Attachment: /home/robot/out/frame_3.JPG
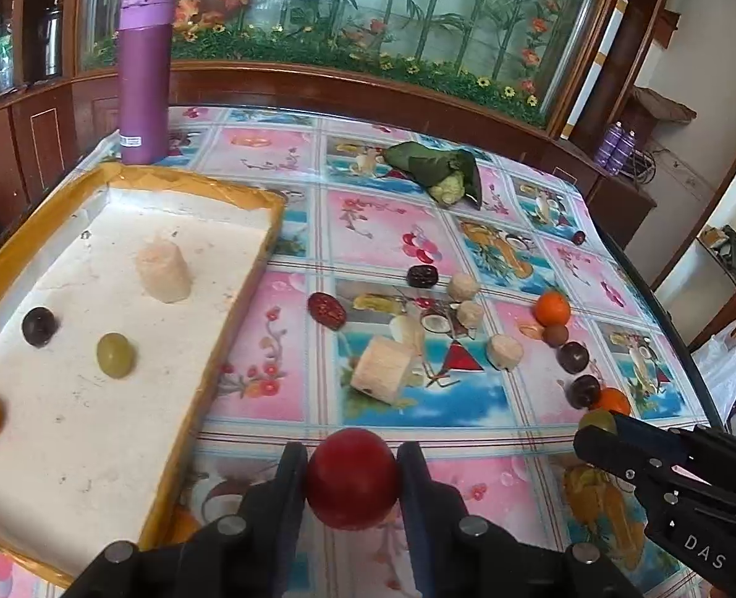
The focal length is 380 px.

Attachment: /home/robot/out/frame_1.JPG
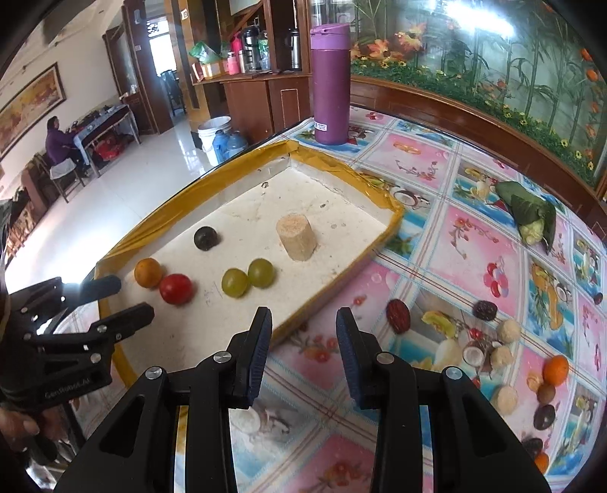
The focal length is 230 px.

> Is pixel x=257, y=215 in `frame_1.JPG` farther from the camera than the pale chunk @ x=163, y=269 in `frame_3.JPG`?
yes
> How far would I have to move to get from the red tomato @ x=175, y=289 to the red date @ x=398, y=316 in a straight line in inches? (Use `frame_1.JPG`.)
around 7.6 inches
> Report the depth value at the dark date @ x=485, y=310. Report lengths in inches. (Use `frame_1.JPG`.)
around 6.3 inches
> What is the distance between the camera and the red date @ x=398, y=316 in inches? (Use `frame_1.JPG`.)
around 6.7 inches
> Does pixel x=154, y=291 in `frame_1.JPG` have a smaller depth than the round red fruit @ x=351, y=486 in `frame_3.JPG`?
no
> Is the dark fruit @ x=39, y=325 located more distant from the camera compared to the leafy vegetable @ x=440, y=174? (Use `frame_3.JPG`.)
no
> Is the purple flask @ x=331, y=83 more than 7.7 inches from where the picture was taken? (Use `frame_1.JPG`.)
yes
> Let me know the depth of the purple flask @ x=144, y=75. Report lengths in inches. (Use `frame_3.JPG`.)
around 12.2 inches
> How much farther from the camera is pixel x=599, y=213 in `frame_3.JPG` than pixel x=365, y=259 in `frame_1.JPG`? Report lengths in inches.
46.1 inches
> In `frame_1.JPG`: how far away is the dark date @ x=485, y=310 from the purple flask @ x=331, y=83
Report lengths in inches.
around 14.3 inches
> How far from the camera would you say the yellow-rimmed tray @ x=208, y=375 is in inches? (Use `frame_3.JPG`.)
around 6.7 inches
